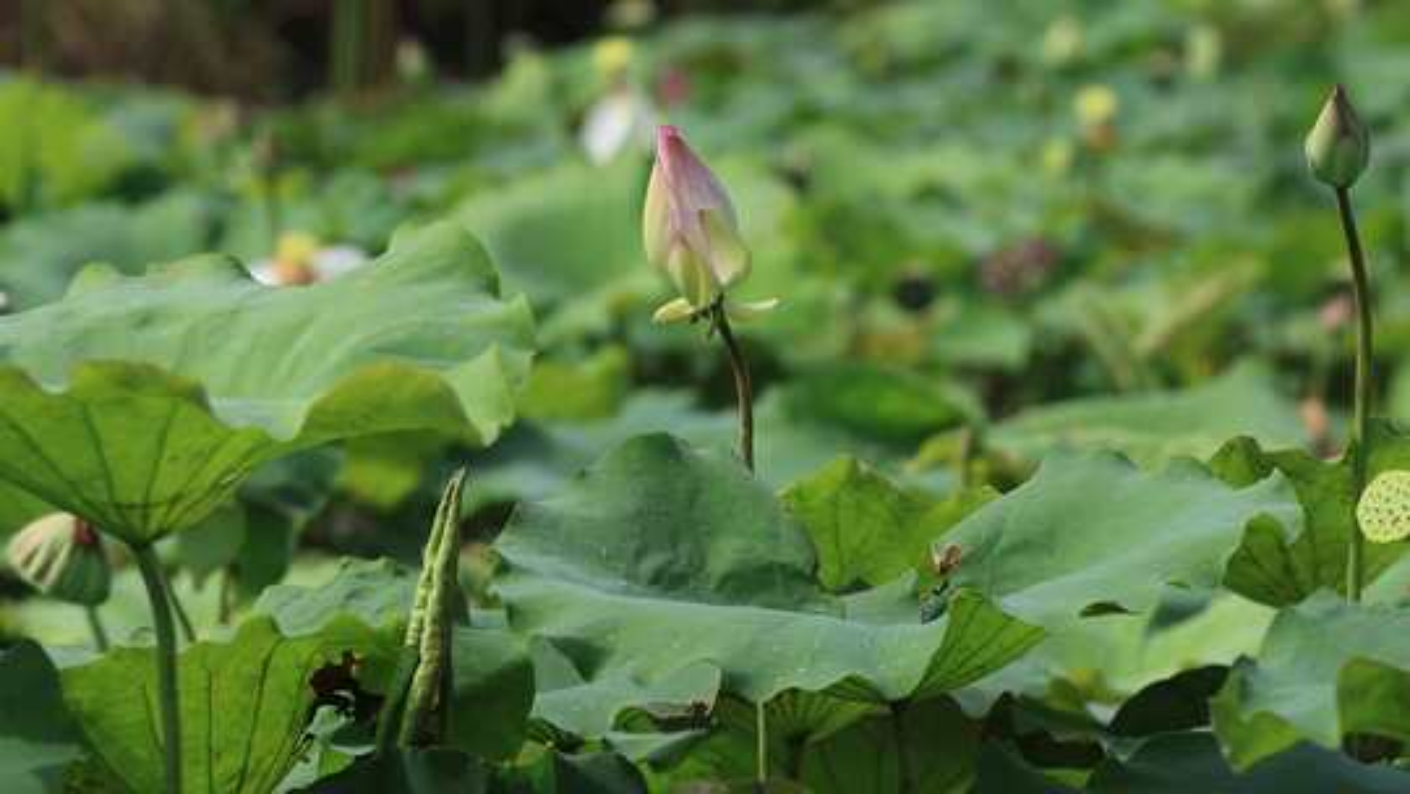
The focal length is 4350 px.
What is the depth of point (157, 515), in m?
2.330
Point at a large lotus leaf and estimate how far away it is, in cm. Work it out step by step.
Location: (721, 588)
Edges: (507, 531), (1014, 656)
Apparent span = √((1014 − 507)² + (656 − 531)²) = 522 px
Real span ≈ 29.0 cm
Depth = focal length × real span / apparent span = 4350 × 29.0 / 522 = 241.7 cm
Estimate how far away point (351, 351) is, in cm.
242.6
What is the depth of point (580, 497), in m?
2.486
